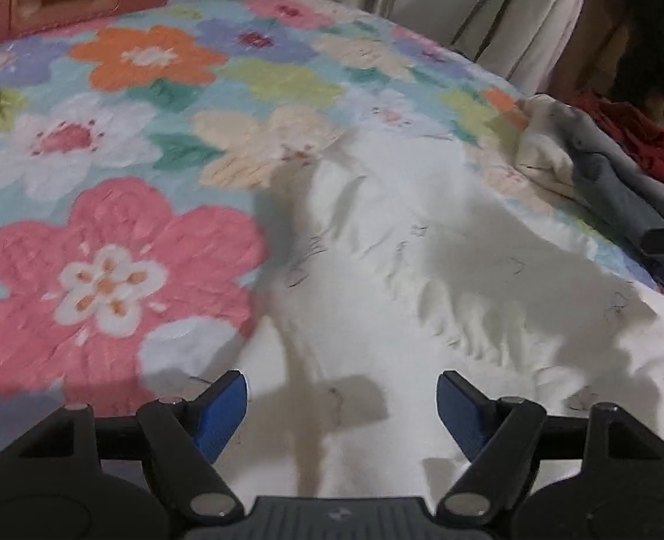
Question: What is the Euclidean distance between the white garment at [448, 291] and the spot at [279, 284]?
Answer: approx 9 cm

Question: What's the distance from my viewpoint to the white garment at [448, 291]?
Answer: The white garment at [448, 291] sits about 23 cm away.

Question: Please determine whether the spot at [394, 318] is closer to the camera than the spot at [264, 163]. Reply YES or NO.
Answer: YES

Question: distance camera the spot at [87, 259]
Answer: The spot at [87, 259] sits about 20 cm away.

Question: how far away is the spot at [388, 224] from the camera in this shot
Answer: 23 cm or so.

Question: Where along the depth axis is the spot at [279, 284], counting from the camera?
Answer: Looks like 21 cm.

